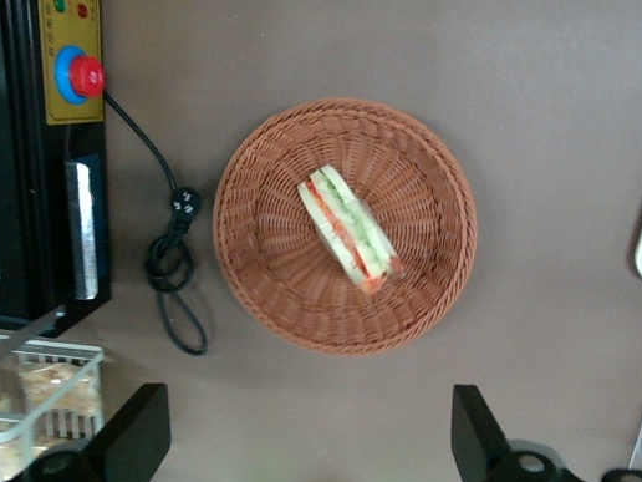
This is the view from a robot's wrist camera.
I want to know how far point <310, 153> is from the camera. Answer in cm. 55.1cm
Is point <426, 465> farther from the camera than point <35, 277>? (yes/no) yes
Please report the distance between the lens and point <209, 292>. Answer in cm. 63.8cm
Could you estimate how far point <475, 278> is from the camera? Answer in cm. 57.9cm
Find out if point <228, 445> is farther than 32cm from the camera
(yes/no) yes
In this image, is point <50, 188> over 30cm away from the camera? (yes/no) yes
